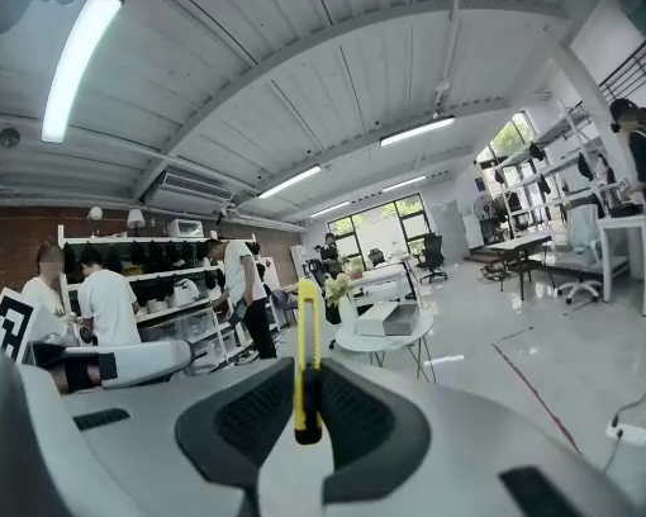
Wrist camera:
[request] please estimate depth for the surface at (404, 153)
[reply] I'd estimate 388 centimetres.
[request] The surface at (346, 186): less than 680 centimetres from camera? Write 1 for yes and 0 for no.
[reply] 1
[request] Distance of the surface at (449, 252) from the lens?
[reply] 525 centimetres, roughly.
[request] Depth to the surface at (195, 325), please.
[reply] It's 200 centimetres away.
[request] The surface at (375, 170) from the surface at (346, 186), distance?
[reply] They're about 85 centimetres apart.
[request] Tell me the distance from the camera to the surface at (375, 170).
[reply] It's roughly 448 centimetres from the lens.
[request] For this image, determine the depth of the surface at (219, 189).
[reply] Estimated at 289 centimetres.
